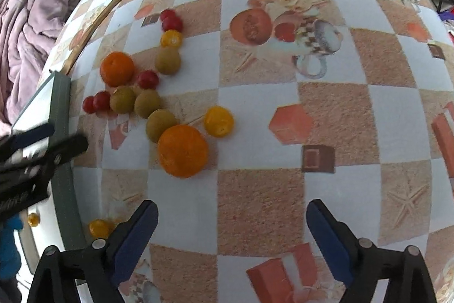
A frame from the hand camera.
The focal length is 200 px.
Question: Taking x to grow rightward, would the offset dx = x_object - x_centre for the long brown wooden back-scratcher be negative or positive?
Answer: Negative

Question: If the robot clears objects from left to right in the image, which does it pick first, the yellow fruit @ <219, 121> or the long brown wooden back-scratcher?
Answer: The long brown wooden back-scratcher

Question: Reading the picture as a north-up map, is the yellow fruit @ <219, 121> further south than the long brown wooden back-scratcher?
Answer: Yes

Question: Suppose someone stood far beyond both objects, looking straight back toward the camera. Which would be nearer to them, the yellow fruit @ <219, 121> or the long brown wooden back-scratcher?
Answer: The long brown wooden back-scratcher

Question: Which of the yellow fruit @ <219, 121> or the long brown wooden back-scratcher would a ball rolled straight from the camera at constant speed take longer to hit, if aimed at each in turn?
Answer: The long brown wooden back-scratcher

